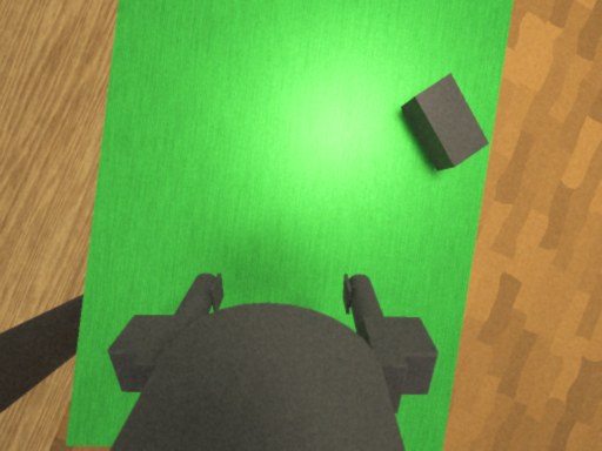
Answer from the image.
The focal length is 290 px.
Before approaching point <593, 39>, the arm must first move 9.7 inches right and 5.3 inches up.
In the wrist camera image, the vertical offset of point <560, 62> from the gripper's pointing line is 4.6 inches up.
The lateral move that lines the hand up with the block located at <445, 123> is 4.2 inches right.
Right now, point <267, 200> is 2.8 inches from the gripper tips.
